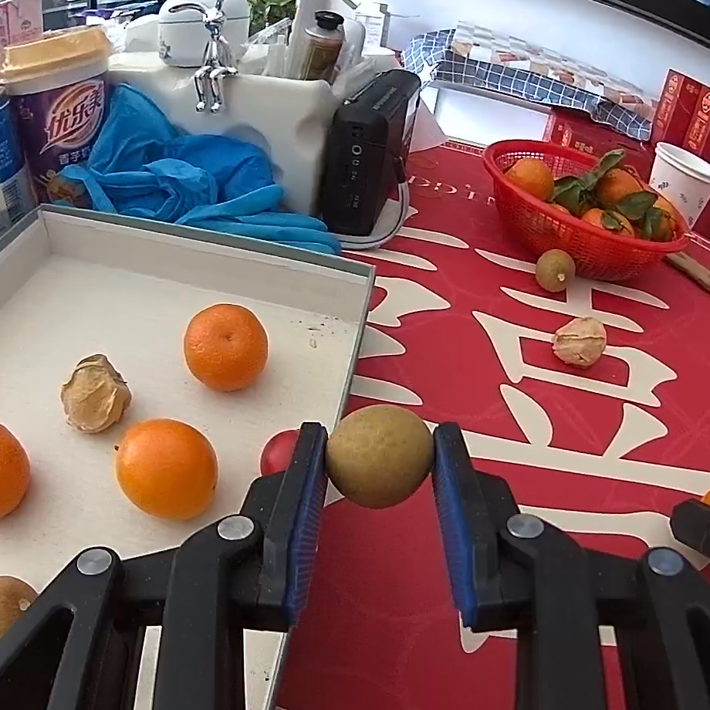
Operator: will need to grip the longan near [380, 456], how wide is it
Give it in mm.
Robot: Close to 25 millimetres.
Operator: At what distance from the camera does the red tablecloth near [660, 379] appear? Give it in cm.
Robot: Its depth is about 24.2 centimetres.
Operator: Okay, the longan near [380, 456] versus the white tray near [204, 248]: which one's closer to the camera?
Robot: The longan, I think.
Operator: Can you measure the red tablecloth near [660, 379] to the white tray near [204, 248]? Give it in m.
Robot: Straight line: 0.264 metres.
